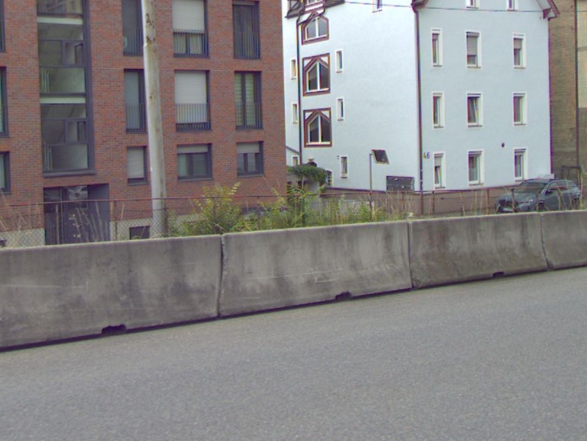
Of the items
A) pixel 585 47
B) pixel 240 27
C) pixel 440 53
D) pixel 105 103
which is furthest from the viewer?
pixel 585 47

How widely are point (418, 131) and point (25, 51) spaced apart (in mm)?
19304

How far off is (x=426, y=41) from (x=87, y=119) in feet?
57.6

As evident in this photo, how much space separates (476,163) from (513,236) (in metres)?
26.9

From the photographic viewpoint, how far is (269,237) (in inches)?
309

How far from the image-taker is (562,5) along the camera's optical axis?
4230 cm

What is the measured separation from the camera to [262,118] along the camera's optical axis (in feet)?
92.7

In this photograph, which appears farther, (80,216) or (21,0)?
(80,216)

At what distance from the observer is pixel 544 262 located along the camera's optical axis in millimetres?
11077

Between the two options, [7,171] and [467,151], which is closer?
[7,171]

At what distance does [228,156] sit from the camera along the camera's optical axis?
1075 inches

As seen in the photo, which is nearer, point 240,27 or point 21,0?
point 21,0

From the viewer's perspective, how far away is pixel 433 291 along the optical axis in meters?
8.43

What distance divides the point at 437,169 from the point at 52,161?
18564 mm

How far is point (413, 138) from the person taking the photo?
33.8 m

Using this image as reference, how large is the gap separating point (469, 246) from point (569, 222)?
2638 millimetres

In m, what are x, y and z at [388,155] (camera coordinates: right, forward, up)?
(4.50, 35.01, 3.09)

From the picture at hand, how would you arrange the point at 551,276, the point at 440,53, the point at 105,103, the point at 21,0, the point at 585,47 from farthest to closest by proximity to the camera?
the point at 585,47 → the point at 440,53 → the point at 105,103 → the point at 21,0 → the point at 551,276

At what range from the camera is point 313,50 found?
38408 mm

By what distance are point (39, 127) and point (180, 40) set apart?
652cm

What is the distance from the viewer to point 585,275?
32.8 feet

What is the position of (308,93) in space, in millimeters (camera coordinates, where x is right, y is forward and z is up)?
(785, 39016, 6875)

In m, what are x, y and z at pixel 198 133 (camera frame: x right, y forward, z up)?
(-3.70, 26.34, 3.22)
